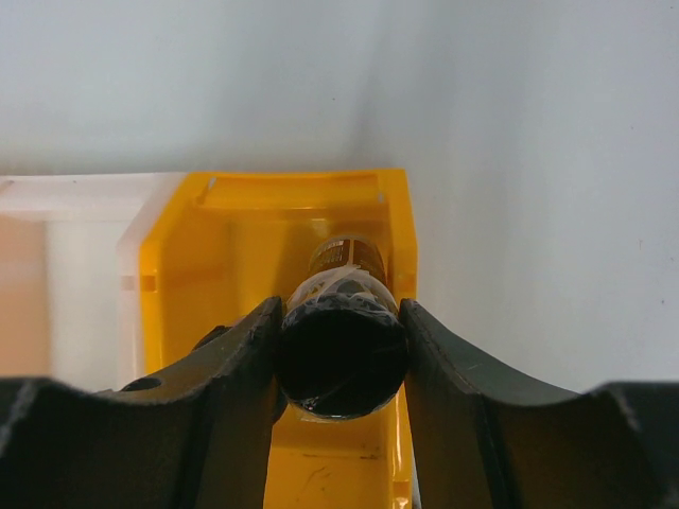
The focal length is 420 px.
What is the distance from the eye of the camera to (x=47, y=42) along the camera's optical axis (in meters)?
0.260

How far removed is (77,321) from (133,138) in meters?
0.125

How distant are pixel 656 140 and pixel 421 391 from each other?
23.0cm

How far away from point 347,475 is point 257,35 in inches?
10.39

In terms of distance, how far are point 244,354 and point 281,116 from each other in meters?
0.192

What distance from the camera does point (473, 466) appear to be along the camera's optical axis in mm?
63

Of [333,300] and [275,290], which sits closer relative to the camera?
[333,300]

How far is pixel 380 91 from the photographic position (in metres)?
0.246

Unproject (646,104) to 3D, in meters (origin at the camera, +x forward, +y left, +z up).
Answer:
(0.234, -0.172, 0.087)

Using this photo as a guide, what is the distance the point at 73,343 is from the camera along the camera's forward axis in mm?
270

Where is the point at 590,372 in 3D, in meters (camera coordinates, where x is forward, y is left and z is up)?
(0.244, -0.146, -0.068)

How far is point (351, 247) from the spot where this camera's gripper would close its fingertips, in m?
0.041

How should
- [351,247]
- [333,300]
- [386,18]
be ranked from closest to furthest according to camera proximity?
[333,300]
[351,247]
[386,18]

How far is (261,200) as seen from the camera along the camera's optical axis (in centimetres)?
22.3

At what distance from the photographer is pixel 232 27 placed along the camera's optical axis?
9.84 inches

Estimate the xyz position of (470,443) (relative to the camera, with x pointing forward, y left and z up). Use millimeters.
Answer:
(63, -19, -28)

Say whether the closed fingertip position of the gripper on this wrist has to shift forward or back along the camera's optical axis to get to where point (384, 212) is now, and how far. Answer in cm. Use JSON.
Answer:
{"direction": "forward", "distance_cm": 6.8}

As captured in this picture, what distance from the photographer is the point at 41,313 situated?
0.885 feet

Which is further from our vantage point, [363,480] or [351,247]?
[363,480]

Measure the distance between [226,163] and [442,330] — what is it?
7.57 inches

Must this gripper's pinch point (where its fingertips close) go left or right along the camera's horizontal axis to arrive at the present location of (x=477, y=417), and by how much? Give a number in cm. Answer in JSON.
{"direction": "right", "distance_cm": 2.0}

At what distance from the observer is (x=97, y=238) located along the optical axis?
26.5 centimetres

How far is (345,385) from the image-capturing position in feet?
0.404

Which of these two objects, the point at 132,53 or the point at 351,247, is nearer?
the point at 351,247

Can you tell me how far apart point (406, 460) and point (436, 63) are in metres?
0.214

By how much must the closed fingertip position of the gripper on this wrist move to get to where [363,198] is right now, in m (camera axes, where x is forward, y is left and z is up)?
(0.068, -0.011, 0.048)

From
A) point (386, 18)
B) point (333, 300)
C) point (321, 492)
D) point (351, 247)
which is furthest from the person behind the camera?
point (386, 18)
